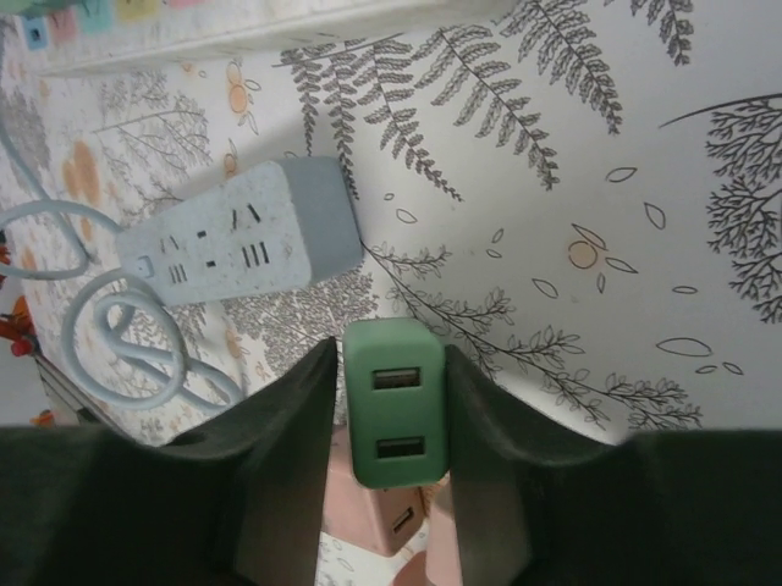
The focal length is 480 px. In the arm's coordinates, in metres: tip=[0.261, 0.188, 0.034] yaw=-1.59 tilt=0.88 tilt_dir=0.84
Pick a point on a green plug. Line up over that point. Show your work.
Green plug: at (392, 415)
Going straight down, the gripper lands at: (432, 331)
Offset right in the image: about 0.021 m, ignoring height (the point only appears left of the landing spot because of the viewpoint)
Offset up in the image: about -0.003 m
Image right, in the arm's axes = (cos(yaw), sin(yaw)) = (cos(-1.59), sin(-1.59)) = (-0.019, -1.000)
Image up, in the arm's axes = (-sin(yaw), cos(yaw)) = (1.000, -0.019)
Move = offset right * image right + offset up * image up = 0.021 * (-0.019, -1.000) + (-0.003) * (1.000, -0.019) = (-0.003, -0.021) m
Target = tip + move = (0.261, 0.188) + (-0.003, -0.021) = (0.258, 0.167) m
Length of the move = sqrt((-0.003)^2 + (-0.021)^2) = 0.021 m
Lined up already (within 0.02 m)? 0.021 >= 0.02, so no
